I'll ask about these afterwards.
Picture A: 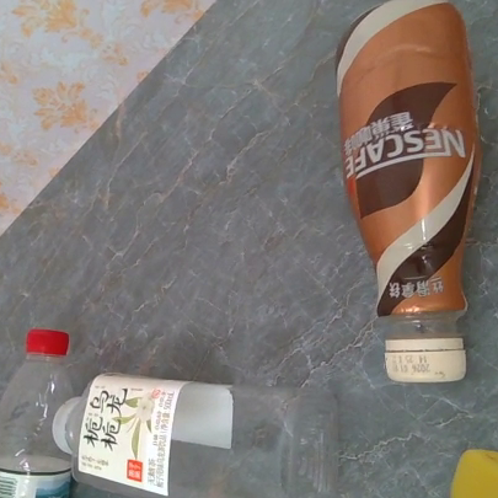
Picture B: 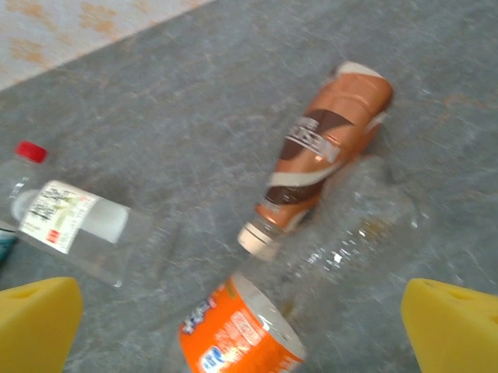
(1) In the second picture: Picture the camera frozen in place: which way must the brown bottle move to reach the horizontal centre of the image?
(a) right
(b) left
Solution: b
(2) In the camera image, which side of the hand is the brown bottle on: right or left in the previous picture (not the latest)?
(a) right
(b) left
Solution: a
